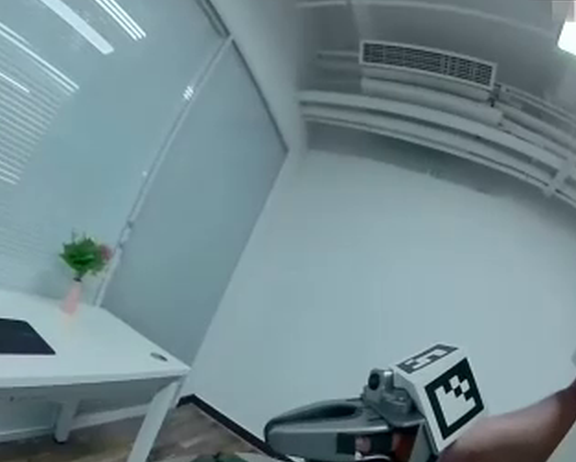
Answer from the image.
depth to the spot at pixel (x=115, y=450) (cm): 100.4
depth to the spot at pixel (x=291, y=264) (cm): 225.7
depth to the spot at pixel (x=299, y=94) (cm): 246.3
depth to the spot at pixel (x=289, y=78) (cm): 231.9
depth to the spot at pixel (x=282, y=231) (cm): 237.9
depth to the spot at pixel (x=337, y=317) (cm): 207.6
